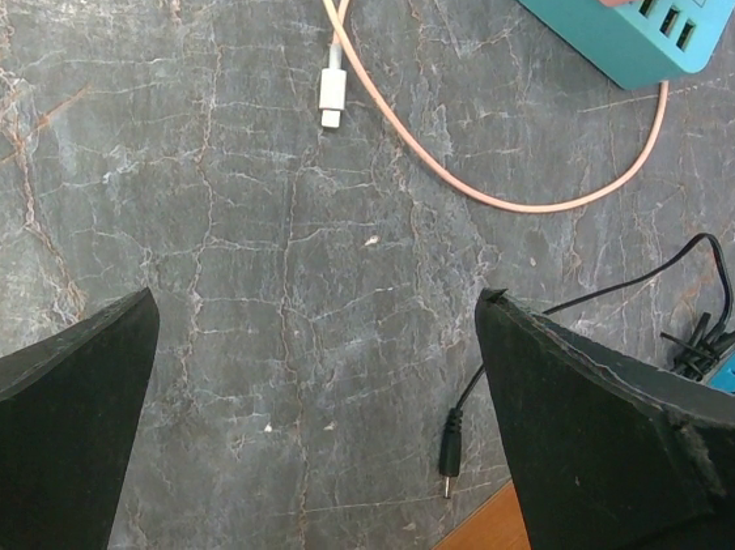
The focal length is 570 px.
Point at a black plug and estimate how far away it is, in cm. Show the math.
Location: (453, 426)
Edge pixels: (445, 498), (456, 406)
Apparent size = √((456 − 445)² + (498 − 406)²) = 93 px
True size ≈ 3.8 cm
Depth = focal length × true size / apparent size = 570 × 3.8 / 93 = 23.3 cm
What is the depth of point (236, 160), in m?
0.199
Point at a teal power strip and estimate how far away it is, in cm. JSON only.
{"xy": [645, 39], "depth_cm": 21.2}
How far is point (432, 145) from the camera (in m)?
0.222
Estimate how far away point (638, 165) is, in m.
0.252
